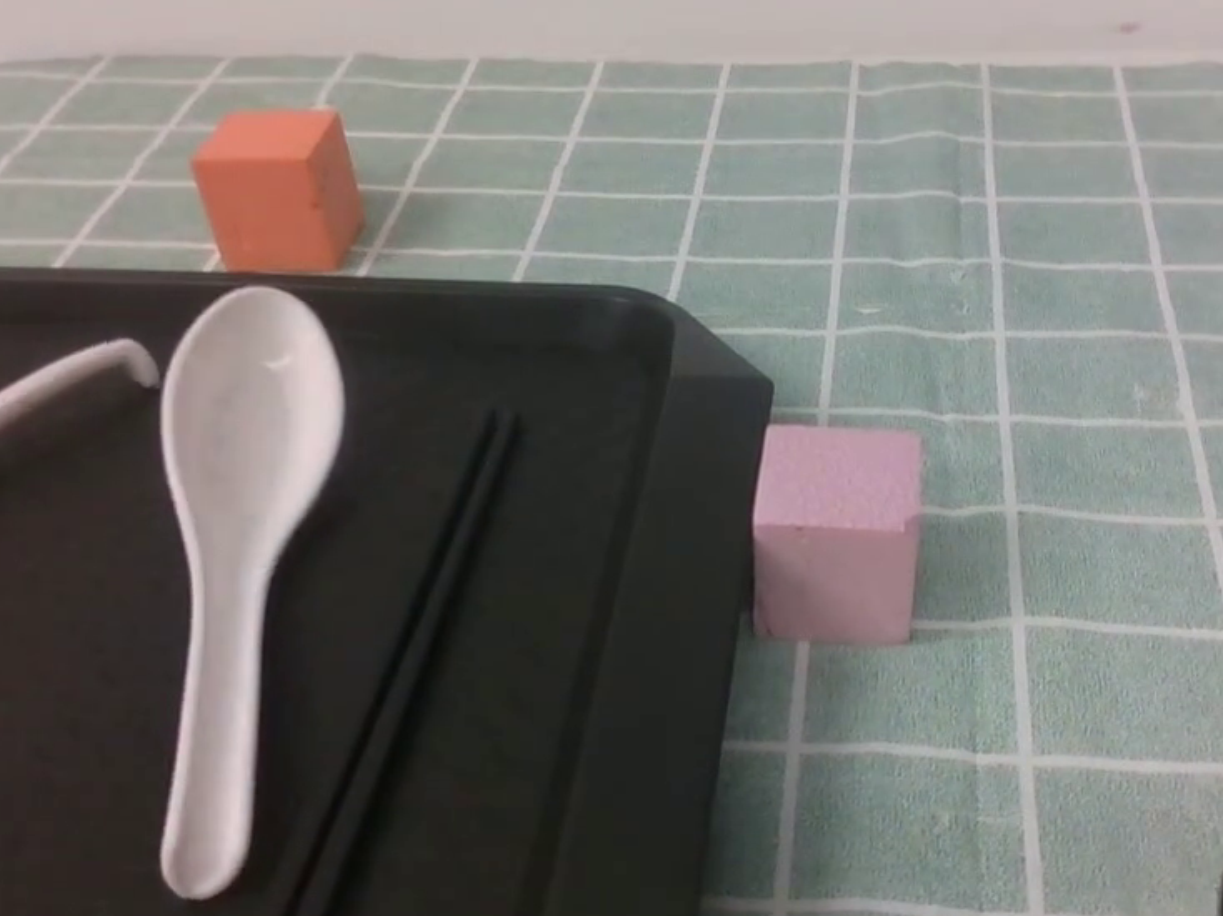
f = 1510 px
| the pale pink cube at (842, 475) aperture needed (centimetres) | 3 |
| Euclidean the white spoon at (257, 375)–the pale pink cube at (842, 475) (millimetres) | 141 |
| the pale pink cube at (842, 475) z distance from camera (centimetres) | 32 |
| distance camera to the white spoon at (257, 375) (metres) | 0.35 |
